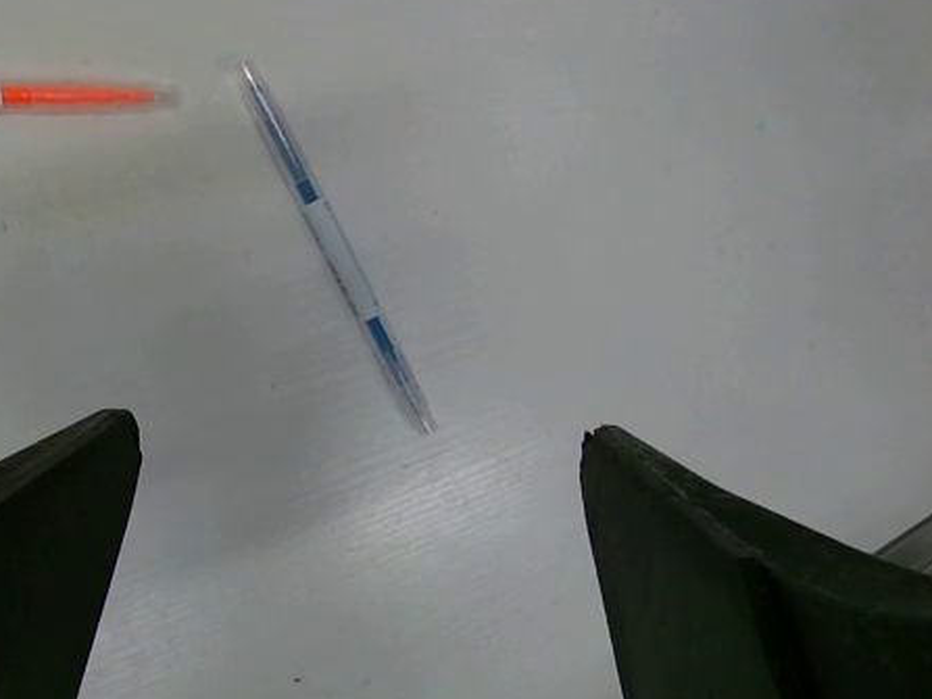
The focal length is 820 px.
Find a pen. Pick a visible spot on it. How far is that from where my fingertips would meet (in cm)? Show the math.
Where the fingertips would meet: at (354, 437), depth ≈ 14.9 cm
Pen: at (320, 218), depth ≈ 29.7 cm
Ahead = object depth - fingertip depth = 29.7 - 14.9 = 14.8 cm
Right of the fingertips ≈ -1.8 cm
Down from the fingertips ≈ -6.3 cm
Total distance = sqrt(ahead^2 + right^2 + down^2) = sqrt(14.8^2 + (-1.8)^2 + (-6.3)^2) = 16.2 cm
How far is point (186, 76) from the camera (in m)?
0.274
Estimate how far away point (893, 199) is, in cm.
45.5
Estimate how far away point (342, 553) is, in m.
0.315
